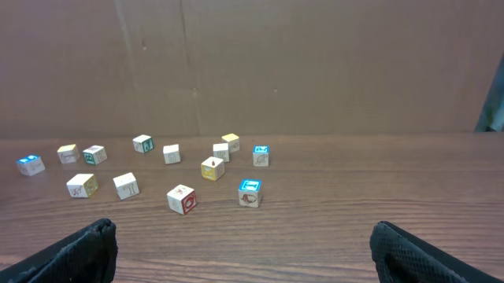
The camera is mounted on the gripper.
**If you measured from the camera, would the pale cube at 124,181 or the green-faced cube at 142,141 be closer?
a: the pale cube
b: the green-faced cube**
a: the pale cube

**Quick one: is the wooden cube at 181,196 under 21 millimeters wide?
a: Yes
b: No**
b: No

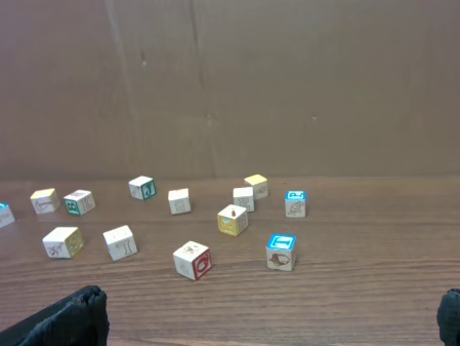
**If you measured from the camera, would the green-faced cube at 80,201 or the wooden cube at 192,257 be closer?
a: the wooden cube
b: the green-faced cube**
a: the wooden cube

